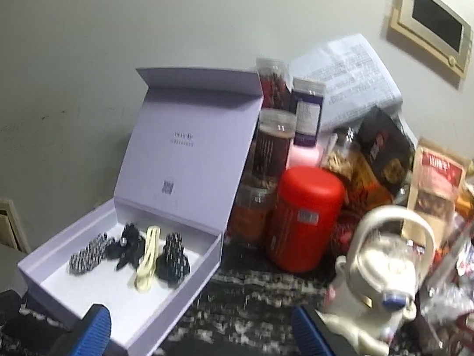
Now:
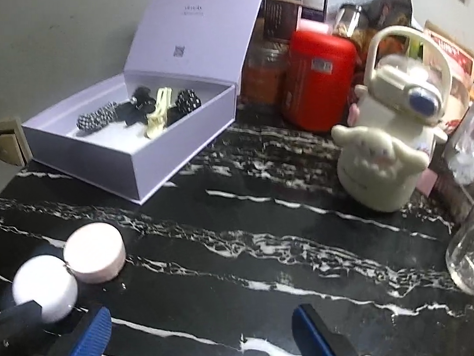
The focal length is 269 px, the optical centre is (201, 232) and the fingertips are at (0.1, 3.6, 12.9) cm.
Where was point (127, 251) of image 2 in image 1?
out of view
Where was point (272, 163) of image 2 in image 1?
[251, 323]
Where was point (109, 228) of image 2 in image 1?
out of view
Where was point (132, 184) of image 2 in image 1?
out of view
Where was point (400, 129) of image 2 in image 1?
[368, 320]
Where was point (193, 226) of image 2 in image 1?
out of view
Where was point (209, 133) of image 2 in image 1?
[195, 292]
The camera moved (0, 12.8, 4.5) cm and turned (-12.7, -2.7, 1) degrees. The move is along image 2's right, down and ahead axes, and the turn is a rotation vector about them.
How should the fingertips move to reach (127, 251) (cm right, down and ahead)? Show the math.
Match in image 1: out of view, so can't triangulate
Depth by eye ≈ 22.7 cm
Right of the camera ≈ -6.4 cm
Down from the camera ≈ 1.6 cm
Offset = (right, down, depth) − fingertips = (-6.4, 1.6, 22.7) − (0.1, 3.6, 12.9) = (-6.5, -2.0, 9.8) cm
Between the fingers? no
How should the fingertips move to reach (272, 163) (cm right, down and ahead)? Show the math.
Match in image 1: (251, 323)
Lens distortion: too large to triangulate
Depth by eye ≈ 31.3 cm
Right of the camera ≈ 8.6 cm
Down from the camera ≈ -8.5 cm
Offset = (right, down, depth) − fingertips = (8.6, -8.5, 31.3) − (0.1, 3.6, 12.9) = (8.5, -12.1, 18.4) cm
Between the fingers? no
